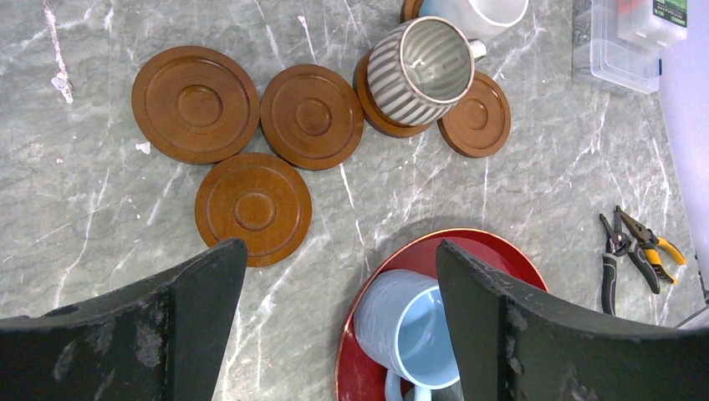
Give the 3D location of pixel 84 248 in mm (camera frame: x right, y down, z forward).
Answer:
(-226, 38, 300)

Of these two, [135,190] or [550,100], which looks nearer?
[135,190]

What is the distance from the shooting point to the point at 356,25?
0.41 metres

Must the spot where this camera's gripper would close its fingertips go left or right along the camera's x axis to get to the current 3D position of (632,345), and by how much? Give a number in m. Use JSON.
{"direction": "right", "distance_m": 0.041}

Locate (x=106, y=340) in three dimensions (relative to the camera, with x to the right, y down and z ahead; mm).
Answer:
(-46, 26, 66)

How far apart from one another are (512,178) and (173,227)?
0.41 m

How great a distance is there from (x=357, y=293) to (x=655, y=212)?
0.55 meters

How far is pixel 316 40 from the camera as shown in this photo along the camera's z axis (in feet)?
1.27

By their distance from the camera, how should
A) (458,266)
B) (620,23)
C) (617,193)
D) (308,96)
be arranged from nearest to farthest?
1. (458,266)
2. (308,96)
3. (620,23)
4. (617,193)

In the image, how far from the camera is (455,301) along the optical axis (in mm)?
121

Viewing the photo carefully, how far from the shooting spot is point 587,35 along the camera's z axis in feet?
1.69

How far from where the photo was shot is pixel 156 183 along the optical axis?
1.060 feet

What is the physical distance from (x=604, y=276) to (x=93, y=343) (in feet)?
2.07

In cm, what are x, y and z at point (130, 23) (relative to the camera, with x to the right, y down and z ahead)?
(-20.2, -16.2, 32.3)

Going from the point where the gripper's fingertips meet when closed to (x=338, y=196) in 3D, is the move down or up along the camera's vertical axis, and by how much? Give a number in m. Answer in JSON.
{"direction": "up", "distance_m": 0.024}

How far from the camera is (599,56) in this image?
1.649 ft

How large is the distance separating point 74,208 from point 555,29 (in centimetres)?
63.6

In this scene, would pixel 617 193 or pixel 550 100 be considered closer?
pixel 550 100

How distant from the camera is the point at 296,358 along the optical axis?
35.9 centimetres

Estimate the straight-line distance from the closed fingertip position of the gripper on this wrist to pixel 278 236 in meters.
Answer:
0.21

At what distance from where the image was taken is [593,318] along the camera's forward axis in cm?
7.1

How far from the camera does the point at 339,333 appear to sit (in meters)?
0.38

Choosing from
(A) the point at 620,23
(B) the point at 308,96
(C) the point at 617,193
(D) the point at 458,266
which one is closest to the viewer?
(D) the point at 458,266

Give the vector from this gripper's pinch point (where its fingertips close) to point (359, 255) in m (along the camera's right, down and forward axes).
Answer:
(0.012, 0.039, 0.242)

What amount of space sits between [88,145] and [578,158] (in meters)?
0.60

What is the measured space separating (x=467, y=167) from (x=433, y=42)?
160mm

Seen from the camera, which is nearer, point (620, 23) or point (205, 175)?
point (205, 175)
